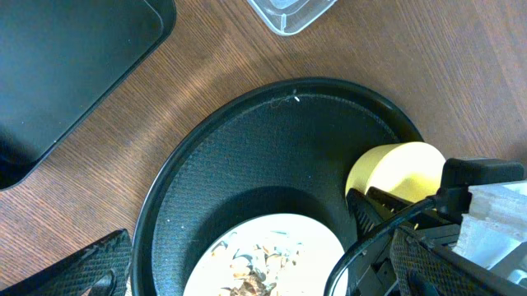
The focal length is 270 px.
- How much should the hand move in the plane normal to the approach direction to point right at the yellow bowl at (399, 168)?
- right: 150 millimetres, down: 77 millimetres
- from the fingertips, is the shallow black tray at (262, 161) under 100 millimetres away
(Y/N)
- N
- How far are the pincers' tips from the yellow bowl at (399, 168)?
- 250 millimetres
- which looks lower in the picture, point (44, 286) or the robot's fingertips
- point (44, 286)
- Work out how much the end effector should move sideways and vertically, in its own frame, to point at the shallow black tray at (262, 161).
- left: 2 millimetres, down: 62 millimetres
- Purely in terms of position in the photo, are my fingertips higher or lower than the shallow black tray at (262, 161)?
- lower
